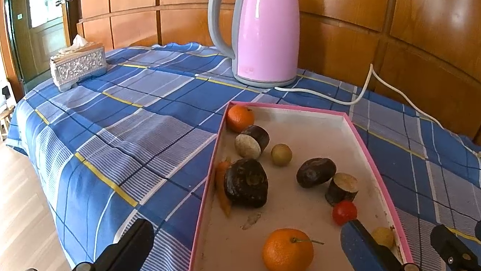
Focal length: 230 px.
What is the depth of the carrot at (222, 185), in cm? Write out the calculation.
Actual span ≈ 5.4 cm
Opposite edges: (222, 160), (223, 211)
Span in the image = sqrt((223 - 222)^2 + (211 - 160)^2) = 51 px
Depth = focal length * actual span / span in the image = 230 * 5.4 / 51 = 24.4 cm
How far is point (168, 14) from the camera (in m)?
0.687
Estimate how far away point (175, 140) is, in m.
0.309
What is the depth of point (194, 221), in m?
0.207
